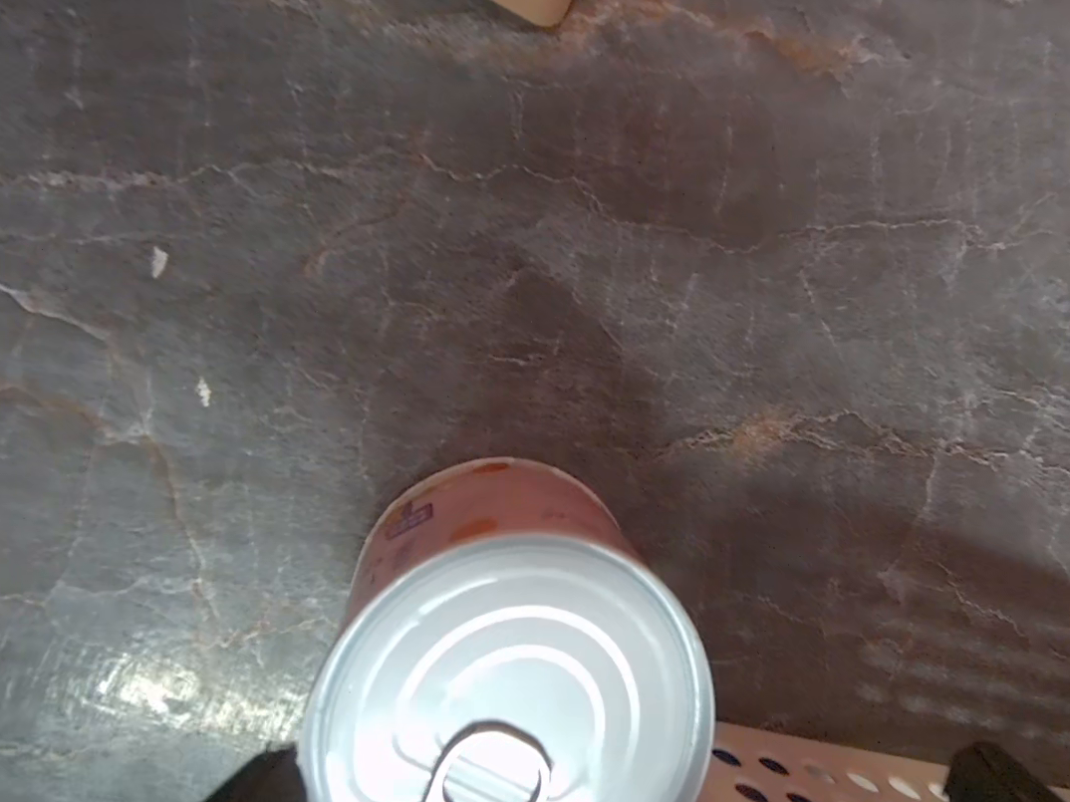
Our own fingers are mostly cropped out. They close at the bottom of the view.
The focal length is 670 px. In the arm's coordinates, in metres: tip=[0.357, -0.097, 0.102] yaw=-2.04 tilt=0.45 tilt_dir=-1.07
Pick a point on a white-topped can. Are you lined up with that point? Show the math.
White-topped can: at (509, 709)
Spot straight below the gripper: (582, 670)
Offset right in the image ~ -0.013 m
Offset up in the image ~ -0.005 m
Image right, in the arm's axes = (cos(yaw), sin(yaw)) = (cos(-2.04), sin(-2.04)) = (-0.452, -0.892)
Image up, in the arm's axes = (-sin(yaw), cos(yaw)) = (0.892, -0.452)
Move = offset right * image right + offset up * image up = -0.013 * (-0.452, -0.892) + (-0.005) * (0.892, -0.452) = (0.001, 0.014) m
New position = tip + move = (0.357, -0.097) + (0.001, 0.014) = (0.358, -0.083) m
Length of the move = sqrt(0.001**2 + 0.014**2) = 0.014 m
Lined up (within 0.02 m)? 0.014 < 0.02, so yes
